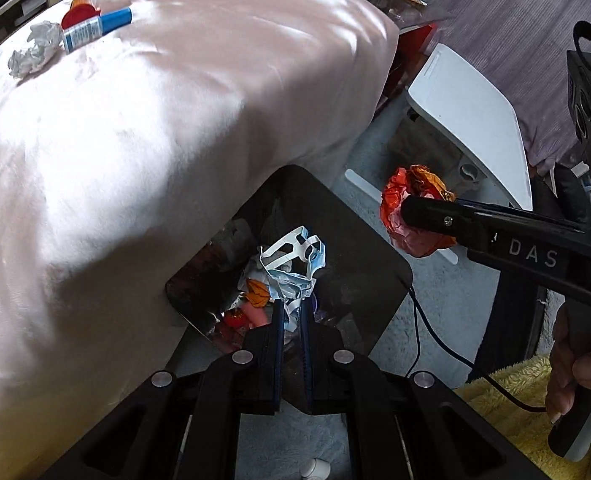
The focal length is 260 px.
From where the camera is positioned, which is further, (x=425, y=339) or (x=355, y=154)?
(x=355, y=154)

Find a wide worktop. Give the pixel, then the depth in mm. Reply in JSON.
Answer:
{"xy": [146, 146], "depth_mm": 80}

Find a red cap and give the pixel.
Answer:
(78,14)

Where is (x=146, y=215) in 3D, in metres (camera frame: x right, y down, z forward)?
(-0.055, -0.009, 0.085)

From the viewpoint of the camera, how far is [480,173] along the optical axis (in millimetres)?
359

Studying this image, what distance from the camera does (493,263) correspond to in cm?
7.1

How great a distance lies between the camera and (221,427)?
47mm

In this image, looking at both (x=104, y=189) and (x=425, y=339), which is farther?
(x=425, y=339)

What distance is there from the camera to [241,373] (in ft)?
0.234

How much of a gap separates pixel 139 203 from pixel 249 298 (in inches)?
13.42

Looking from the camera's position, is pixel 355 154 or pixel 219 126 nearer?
pixel 219 126

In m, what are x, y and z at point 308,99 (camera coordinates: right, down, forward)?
(0.008, -0.084, 0.139)

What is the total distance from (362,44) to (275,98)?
102 mm

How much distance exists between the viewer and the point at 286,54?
11.6 centimetres

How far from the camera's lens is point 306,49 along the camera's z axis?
0.400 ft

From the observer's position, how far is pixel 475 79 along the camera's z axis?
511mm

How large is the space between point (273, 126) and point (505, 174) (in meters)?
0.460

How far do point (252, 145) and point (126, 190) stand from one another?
7.0 centimetres

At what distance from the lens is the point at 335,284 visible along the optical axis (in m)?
0.248
